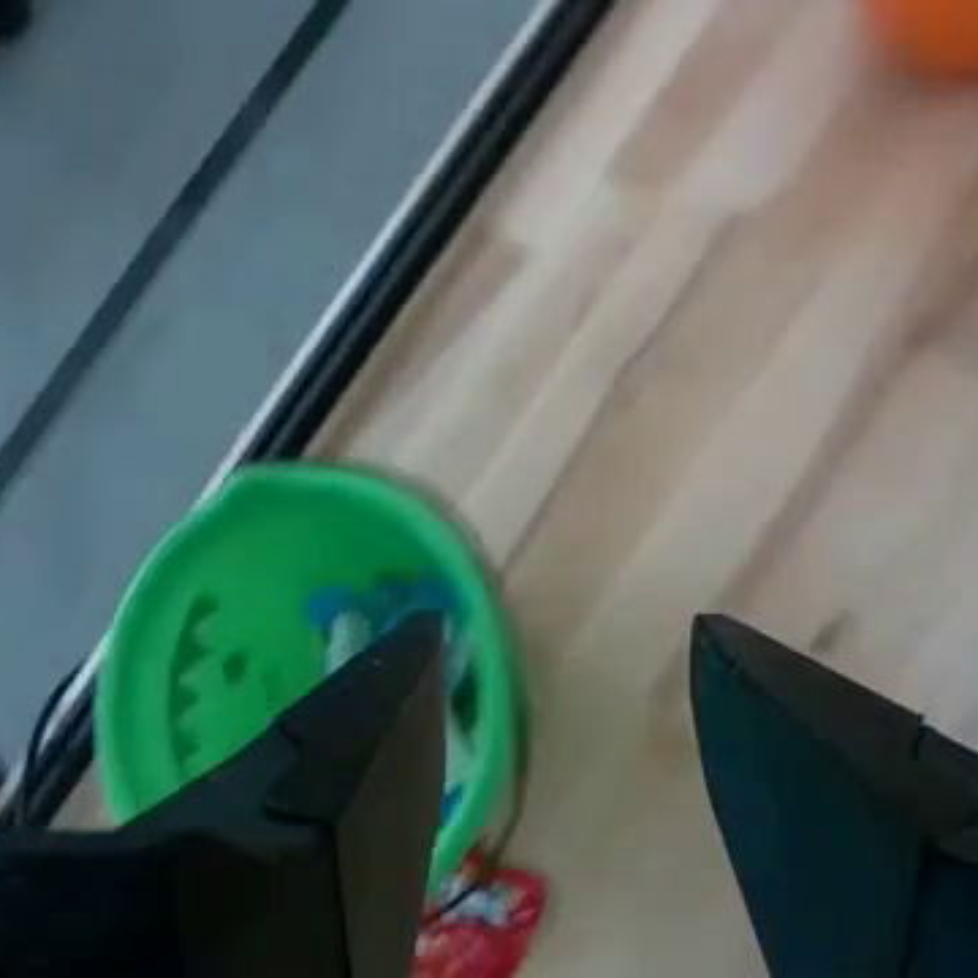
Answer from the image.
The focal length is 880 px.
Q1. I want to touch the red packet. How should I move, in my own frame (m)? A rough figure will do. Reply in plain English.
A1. 0.01 metres to the left, 0.25 metres down and 0.21 metres forward from the fingertips.

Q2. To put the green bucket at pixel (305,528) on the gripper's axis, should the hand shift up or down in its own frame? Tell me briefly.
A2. It's down in the gripper's frame.

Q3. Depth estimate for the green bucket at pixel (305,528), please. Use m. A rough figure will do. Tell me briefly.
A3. Looks like 0.36 metres.

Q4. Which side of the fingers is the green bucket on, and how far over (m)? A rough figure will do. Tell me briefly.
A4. Probably 0.09 metres to the left.

